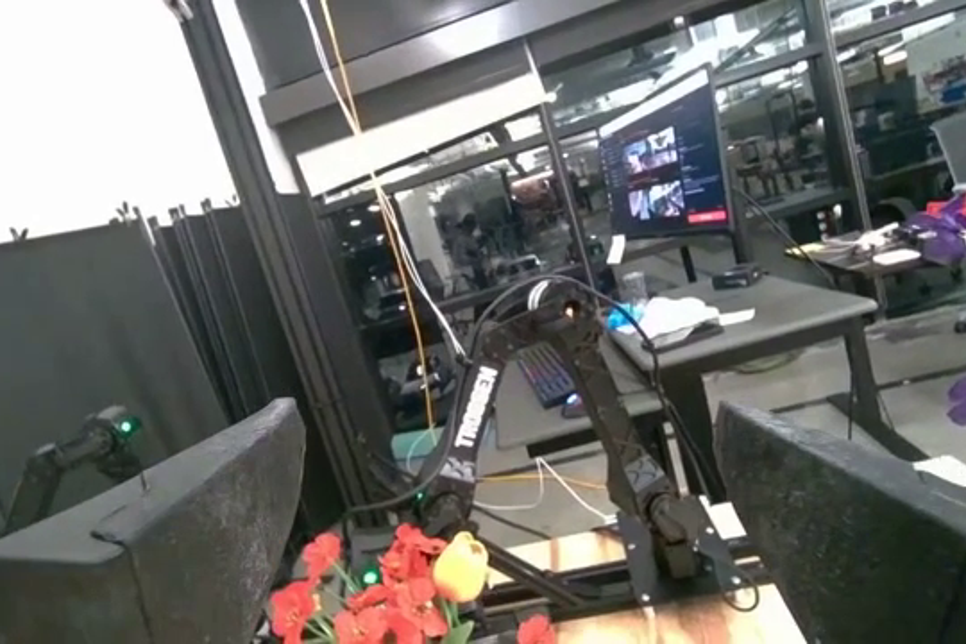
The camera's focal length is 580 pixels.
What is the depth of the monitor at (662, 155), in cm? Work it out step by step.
Real size ≈ 31.2 cm
Edge pixels: (653, 92), (673, 234)
Apparent size = √((673 - 653)² + (234 - 92)²) = 143 px
Depth = focal length · real size / apparent size = 580 · 31.2 / 143 = 126.5 cm
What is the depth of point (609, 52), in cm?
334.3
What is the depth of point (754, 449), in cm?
9.3
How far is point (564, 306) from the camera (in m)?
0.642
